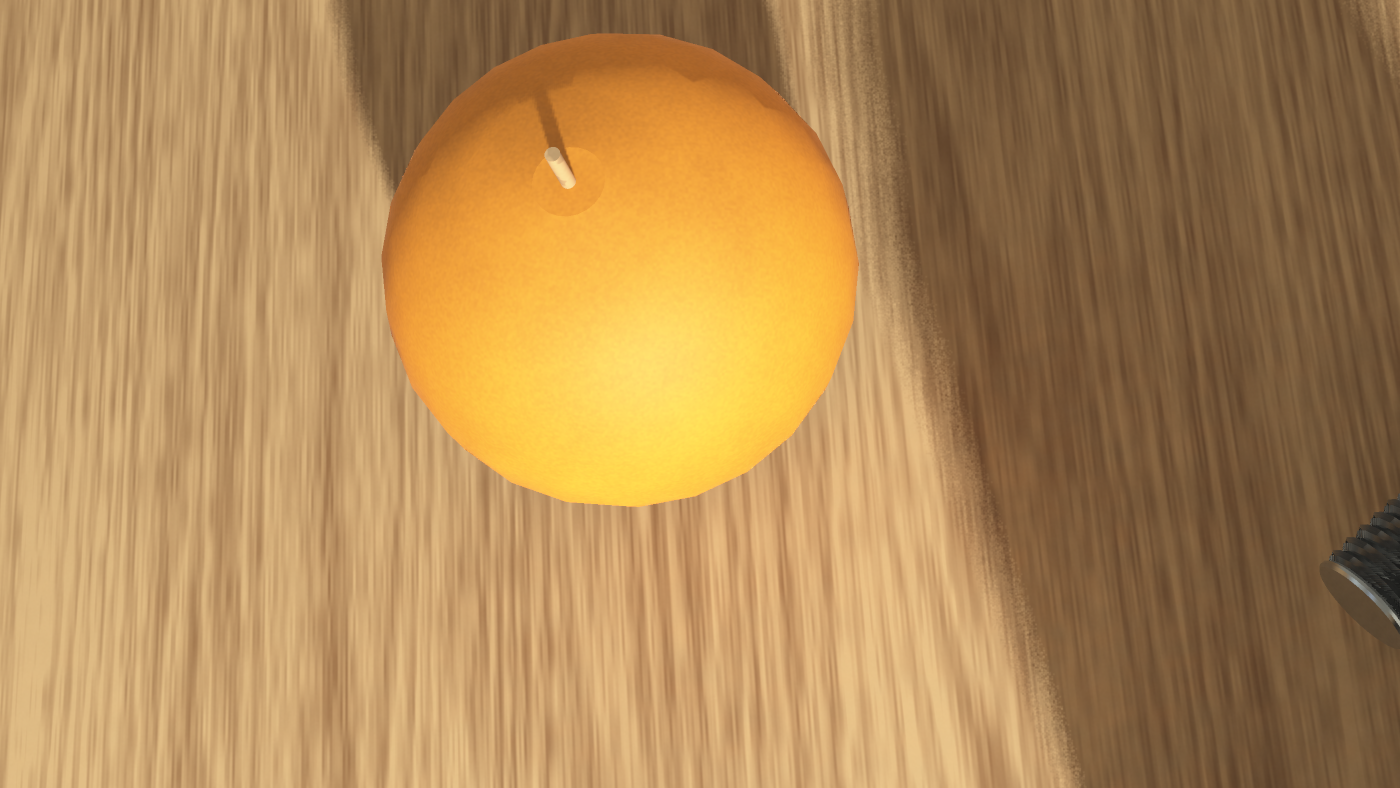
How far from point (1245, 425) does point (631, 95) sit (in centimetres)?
13.0

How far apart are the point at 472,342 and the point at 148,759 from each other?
0.396 feet

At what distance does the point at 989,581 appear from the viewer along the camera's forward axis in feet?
1.165

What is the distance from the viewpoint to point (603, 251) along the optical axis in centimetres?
30.6

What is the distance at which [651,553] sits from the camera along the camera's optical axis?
1.209ft

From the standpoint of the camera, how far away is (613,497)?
1.089 feet

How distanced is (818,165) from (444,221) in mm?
63

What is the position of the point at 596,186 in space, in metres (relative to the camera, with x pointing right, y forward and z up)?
(-0.016, 0.308, 0.033)

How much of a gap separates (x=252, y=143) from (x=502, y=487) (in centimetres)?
9.8

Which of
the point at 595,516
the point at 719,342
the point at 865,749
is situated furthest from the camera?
the point at 595,516

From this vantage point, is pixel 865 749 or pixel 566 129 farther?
pixel 865 749

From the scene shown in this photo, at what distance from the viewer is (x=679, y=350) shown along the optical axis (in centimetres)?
30.8

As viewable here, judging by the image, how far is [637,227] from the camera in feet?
1.005

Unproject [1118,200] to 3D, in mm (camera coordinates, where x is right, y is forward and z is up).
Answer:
(81, 374, 37)

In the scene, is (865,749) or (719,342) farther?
(865,749)

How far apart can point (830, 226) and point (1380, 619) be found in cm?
11.1

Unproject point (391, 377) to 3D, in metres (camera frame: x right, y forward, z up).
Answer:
(-0.062, 0.390, 0.003)

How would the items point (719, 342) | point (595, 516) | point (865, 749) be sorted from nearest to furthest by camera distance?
1. point (719, 342)
2. point (865, 749)
3. point (595, 516)

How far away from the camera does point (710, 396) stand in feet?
1.030

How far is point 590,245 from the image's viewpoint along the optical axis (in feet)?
1.005

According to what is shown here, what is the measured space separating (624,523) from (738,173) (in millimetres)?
87

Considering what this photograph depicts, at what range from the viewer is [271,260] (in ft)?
1.323
